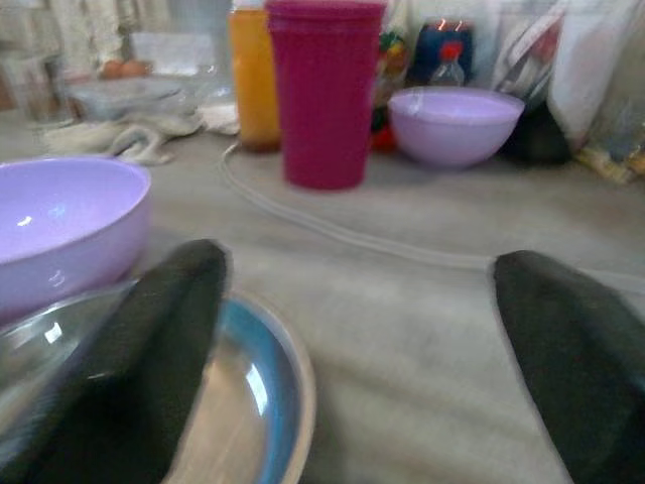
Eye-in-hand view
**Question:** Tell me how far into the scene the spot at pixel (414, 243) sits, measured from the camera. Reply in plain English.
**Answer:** Estimated at 307 mm.

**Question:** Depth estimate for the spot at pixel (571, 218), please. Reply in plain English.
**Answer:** The spot at pixel (571, 218) sits about 341 mm away.

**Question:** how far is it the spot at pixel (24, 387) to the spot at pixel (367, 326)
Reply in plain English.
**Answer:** Estimated: 164 mm.

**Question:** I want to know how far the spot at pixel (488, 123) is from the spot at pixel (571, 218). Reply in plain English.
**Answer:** 113 mm

